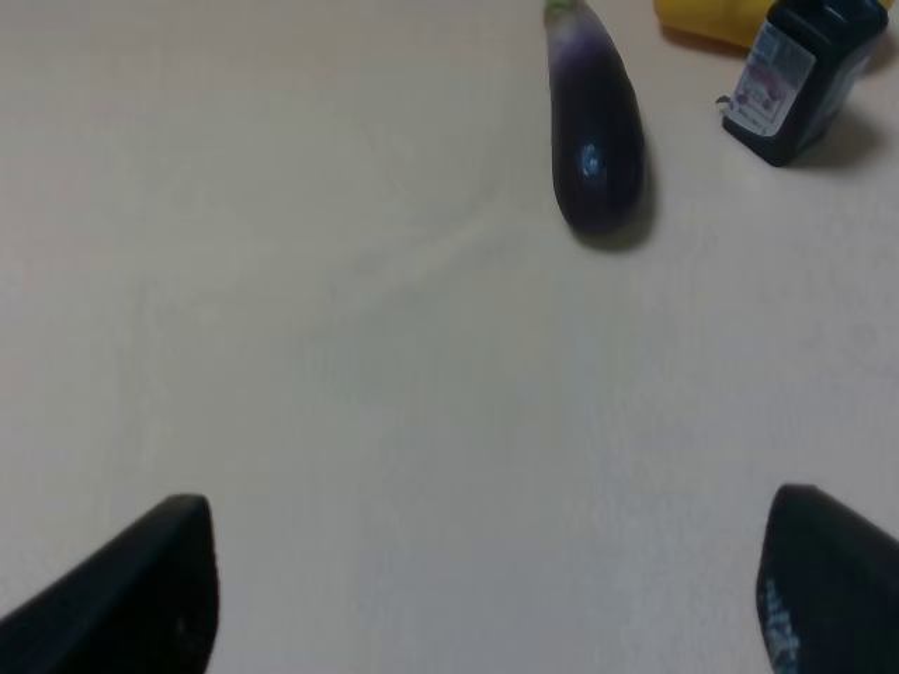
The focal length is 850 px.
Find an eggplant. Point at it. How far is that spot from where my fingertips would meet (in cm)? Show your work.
Where the fingertips would meet: at (480, 549), depth ≈ 12.4 cm
Eggplant: at (597, 129), depth ≈ 35.2 cm
Forward = object depth − fingertip depth = 35.2 − 12.4 = 22.8 cm
Right of the fingertips ≈ 5.4 cm
Down from the fingertips ≈ -11.7 cm
Total distance = √(forward² + right² + down²) = √(22.8² + 5.4² + (-11.7)²) = 26.2 cm
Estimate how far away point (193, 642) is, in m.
0.114
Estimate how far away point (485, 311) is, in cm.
36.5
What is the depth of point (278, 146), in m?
0.415
